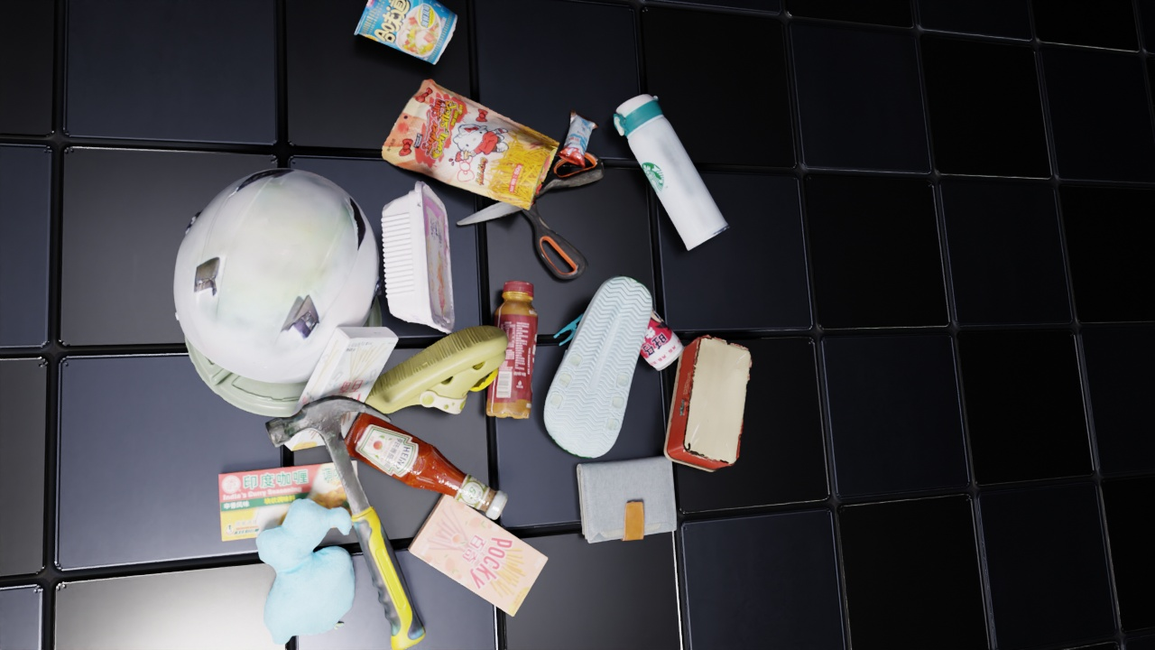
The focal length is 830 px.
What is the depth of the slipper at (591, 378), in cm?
108.9
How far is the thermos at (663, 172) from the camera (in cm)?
116.7
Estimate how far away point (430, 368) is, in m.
0.984
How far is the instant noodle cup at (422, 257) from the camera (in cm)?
102.0
